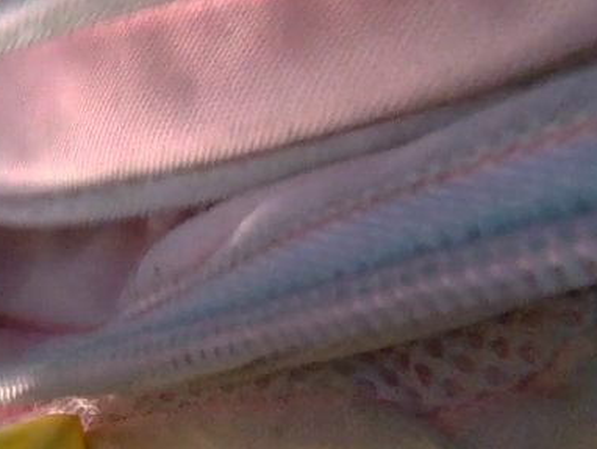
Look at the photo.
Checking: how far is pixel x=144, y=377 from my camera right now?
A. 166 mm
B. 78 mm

B

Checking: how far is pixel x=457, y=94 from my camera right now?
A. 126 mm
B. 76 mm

B

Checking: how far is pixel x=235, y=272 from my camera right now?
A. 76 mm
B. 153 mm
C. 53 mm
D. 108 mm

A

